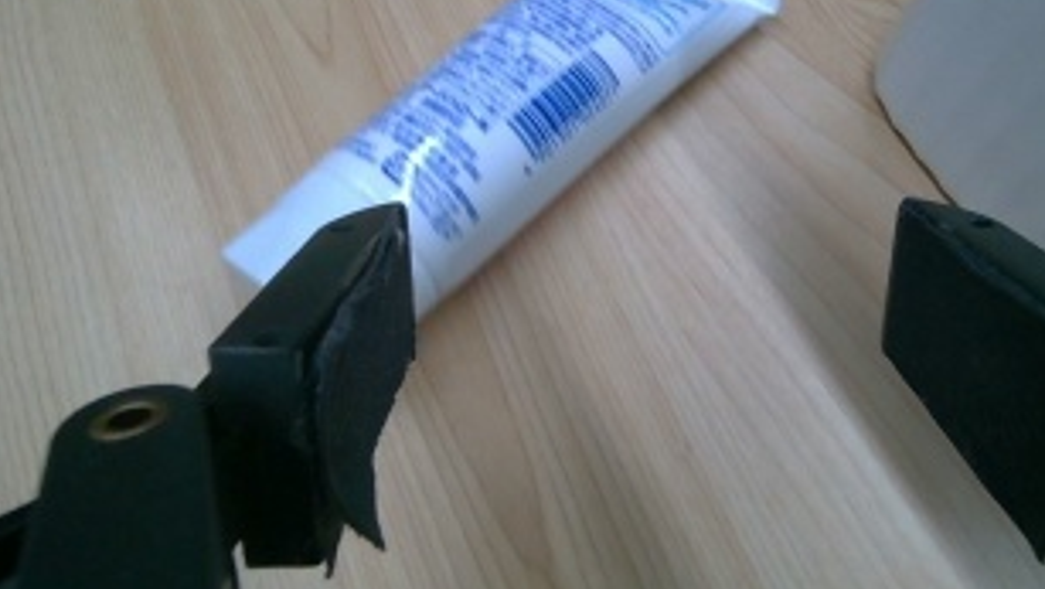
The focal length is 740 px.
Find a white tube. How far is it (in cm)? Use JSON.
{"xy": [634, 8], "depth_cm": 19.3}
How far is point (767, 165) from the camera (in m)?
0.199
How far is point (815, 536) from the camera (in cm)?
15.7
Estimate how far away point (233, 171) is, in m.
0.192
